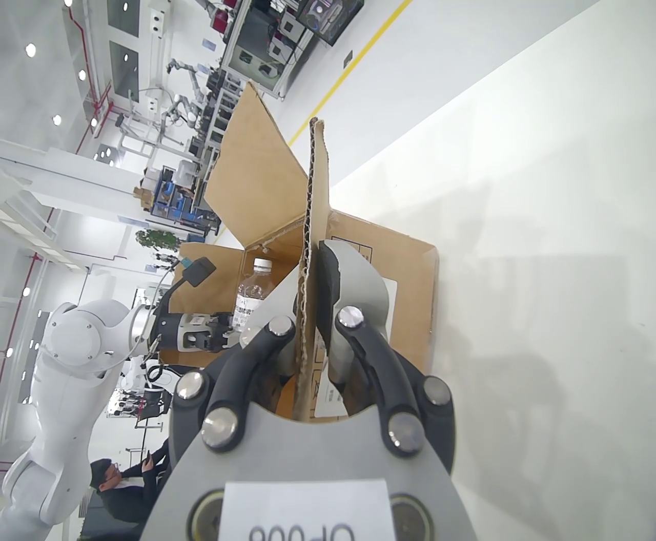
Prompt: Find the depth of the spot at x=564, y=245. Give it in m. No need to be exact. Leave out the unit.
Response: 0.19

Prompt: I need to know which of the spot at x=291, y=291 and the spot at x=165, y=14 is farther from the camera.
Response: spot at x=165, y=14

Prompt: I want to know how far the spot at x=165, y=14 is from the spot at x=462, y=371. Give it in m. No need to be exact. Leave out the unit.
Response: 7.12

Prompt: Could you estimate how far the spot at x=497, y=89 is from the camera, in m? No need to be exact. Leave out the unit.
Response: 0.26

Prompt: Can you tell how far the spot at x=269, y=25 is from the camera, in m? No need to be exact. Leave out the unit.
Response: 2.79

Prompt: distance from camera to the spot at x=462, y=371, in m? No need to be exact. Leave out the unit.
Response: 0.24

